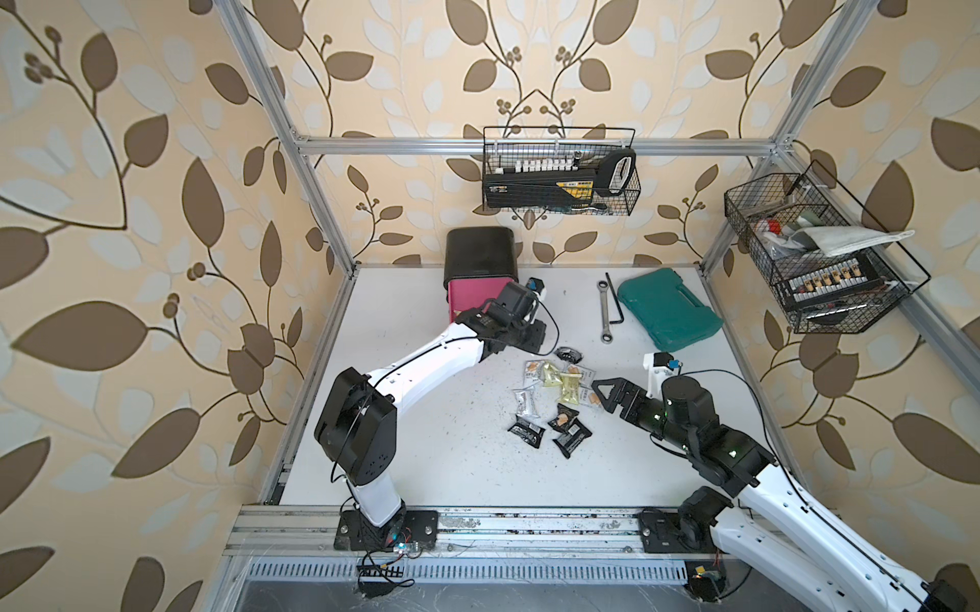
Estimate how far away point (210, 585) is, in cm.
70.5
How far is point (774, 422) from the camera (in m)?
0.95
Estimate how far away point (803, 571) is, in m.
0.53
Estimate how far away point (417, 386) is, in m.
0.49
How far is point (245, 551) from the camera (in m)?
0.74
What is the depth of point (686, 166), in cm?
98.6
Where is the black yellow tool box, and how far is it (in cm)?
(575, 181), 82.7 cm
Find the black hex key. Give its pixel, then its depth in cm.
(607, 274), 120.6 cm
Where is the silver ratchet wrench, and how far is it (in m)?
(603, 285), 1.171 m
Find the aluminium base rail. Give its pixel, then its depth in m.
(550, 534), 0.764 m
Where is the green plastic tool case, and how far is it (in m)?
(672, 315), 1.044 m
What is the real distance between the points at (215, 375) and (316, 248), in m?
0.49
